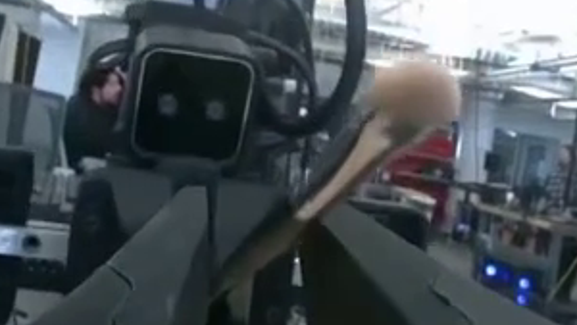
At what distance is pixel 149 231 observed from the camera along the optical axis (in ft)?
0.281

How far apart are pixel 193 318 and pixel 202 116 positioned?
0.149 meters

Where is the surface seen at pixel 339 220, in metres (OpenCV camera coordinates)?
(0.007, 0.008, 0.093)

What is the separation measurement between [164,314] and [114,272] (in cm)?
1.2

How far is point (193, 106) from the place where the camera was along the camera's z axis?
223 millimetres

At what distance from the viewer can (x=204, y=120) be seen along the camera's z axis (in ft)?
0.733

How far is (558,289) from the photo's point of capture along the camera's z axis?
405.1 cm

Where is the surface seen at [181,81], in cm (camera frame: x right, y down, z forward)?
(-3.9, -2.9, 22.1)

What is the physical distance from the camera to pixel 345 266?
84 millimetres

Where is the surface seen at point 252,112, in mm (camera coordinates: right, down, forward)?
(-14, -18, 228)

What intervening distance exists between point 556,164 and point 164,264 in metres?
4.863

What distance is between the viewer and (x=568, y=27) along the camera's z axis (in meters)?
4.684

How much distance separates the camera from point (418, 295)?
0.072 meters

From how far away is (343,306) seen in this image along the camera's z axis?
0.280ft

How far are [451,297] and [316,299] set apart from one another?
1.15 inches

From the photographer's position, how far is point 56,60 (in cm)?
400.6

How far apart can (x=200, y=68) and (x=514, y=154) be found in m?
4.704

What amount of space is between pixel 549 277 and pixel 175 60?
4240 millimetres
